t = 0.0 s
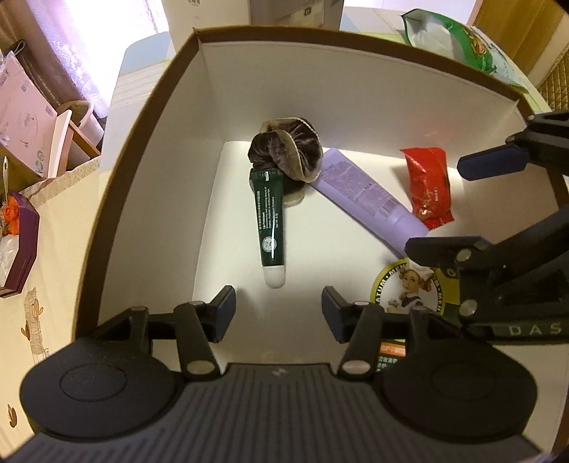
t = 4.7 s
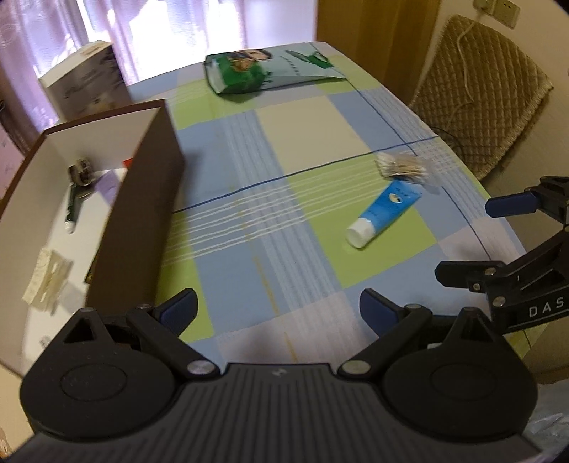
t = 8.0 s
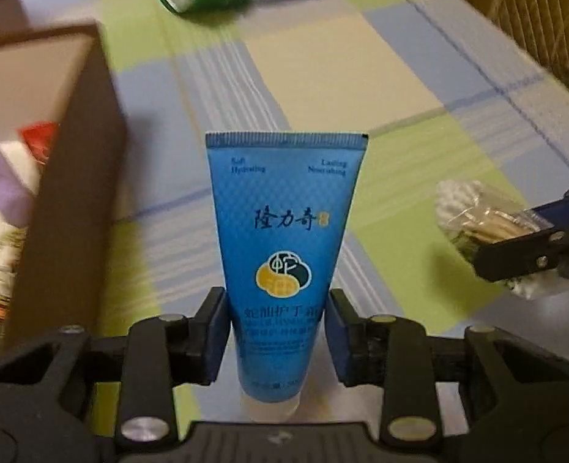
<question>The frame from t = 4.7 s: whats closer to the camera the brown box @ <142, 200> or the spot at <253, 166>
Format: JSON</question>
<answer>{"value": "brown box @ <142, 200>"}</answer>
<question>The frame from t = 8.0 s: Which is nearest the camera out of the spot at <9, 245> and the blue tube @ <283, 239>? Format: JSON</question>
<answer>{"value": "blue tube @ <283, 239>"}</answer>
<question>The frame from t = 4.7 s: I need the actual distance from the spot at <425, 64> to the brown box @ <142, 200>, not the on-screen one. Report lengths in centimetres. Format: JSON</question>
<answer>{"value_cm": 109.1}</answer>
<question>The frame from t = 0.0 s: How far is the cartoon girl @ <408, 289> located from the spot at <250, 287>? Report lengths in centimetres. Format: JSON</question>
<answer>{"value_cm": 12.0}</answer>
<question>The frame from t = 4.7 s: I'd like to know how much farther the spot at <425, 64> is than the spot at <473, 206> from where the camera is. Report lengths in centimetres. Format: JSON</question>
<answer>{"value_cm": 45.3}</answer>
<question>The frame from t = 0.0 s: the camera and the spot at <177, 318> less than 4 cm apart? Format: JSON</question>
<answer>{"value": false}</answer>
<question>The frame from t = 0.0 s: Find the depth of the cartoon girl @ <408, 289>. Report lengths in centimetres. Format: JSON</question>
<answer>{"value_cm": 18.2}</answer>
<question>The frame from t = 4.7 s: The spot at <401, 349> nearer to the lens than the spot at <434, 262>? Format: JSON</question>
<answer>{"value": true}</answer>
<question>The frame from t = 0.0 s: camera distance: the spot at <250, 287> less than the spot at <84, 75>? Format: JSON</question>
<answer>{"value": true}</answer>
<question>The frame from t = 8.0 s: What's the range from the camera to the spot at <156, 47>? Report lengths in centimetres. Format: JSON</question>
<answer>{"value_cm": 44.0}</answer>
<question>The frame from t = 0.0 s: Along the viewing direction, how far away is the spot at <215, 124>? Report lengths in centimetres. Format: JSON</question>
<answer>{"value_cm": 19.3}</answer>
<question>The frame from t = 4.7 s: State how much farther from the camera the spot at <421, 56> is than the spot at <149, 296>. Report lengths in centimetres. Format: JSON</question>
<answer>{"value_cm": 50.6}</answer>
